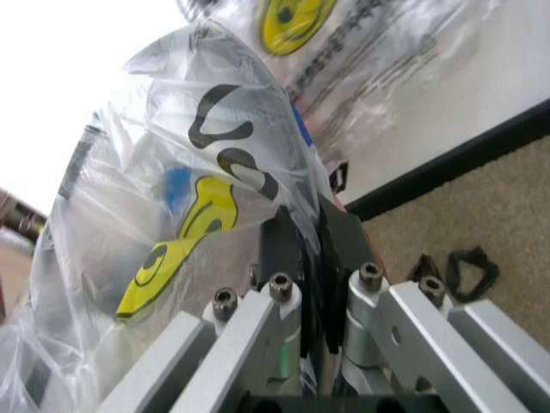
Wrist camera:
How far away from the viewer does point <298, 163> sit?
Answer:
11.7 centimeters
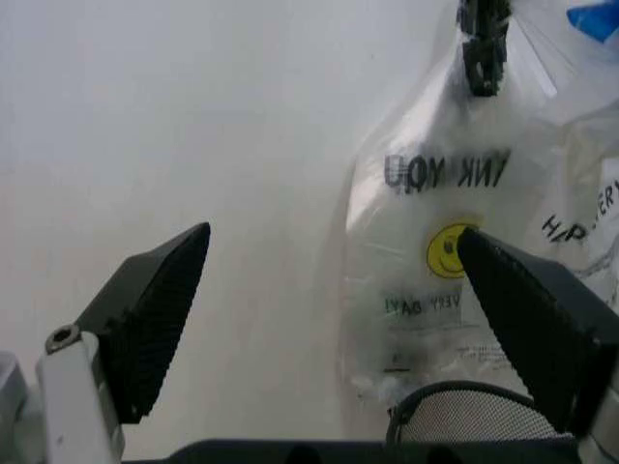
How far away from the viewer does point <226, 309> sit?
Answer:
48.7 centimeters
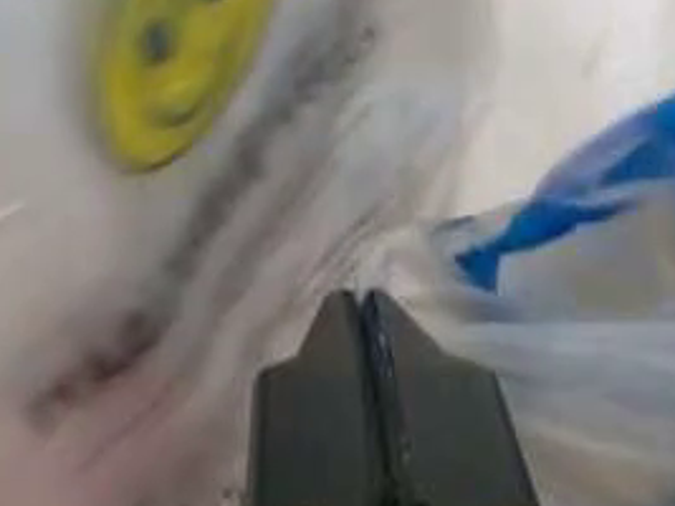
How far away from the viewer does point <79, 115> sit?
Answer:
25.4 centimeters
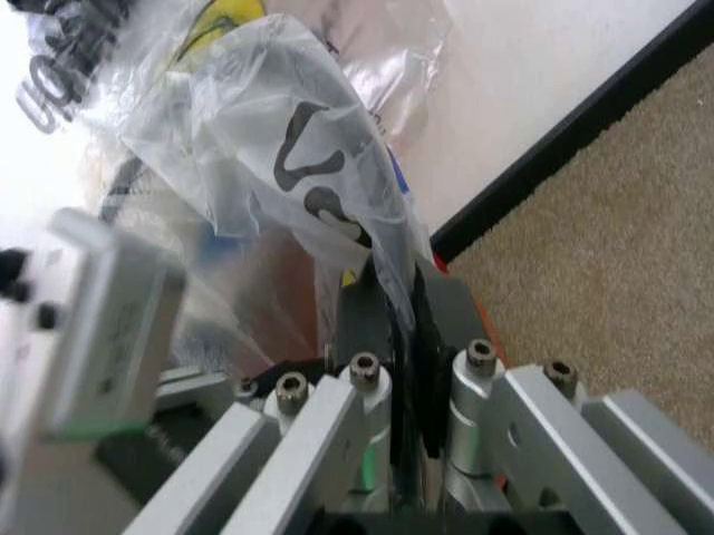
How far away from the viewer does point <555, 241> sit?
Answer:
43.9 centimeters
